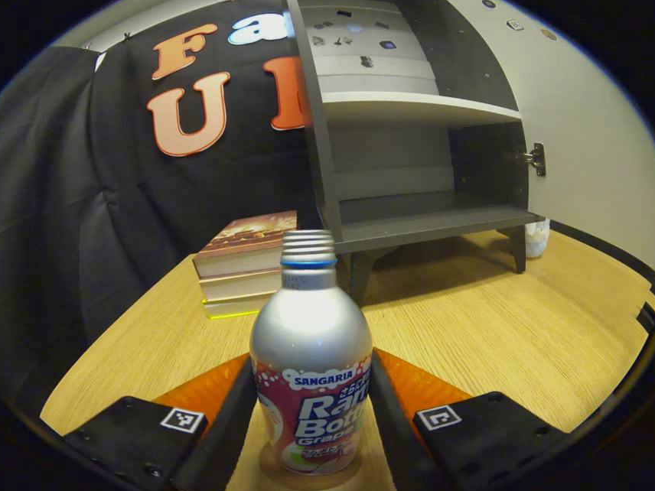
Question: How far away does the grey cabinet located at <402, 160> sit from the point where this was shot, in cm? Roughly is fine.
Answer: 52cm

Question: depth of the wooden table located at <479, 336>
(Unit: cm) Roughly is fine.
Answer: 27cm

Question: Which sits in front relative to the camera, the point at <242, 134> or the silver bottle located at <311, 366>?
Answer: The silver bottle located at <311, 366>

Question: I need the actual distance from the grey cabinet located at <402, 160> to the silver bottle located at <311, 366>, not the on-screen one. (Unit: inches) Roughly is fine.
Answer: 21in

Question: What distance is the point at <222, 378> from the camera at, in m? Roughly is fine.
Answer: 0.10m

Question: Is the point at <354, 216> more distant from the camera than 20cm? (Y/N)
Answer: Y

